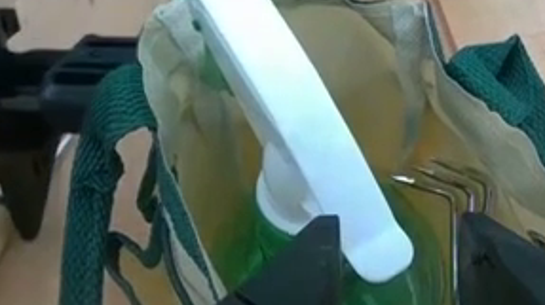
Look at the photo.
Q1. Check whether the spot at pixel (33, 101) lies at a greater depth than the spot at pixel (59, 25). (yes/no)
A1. No.

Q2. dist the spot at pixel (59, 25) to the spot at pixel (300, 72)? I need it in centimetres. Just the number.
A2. 31.9

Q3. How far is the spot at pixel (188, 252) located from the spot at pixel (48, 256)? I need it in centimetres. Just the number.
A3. 17.4

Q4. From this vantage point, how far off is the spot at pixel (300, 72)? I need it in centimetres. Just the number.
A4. 12.9

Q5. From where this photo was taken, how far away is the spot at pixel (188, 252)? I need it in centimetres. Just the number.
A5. 16.2

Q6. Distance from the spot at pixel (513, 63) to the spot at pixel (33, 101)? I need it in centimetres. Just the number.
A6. 18.9

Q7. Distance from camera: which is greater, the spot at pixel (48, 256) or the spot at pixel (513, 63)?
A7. spot at pixel (48, 256)

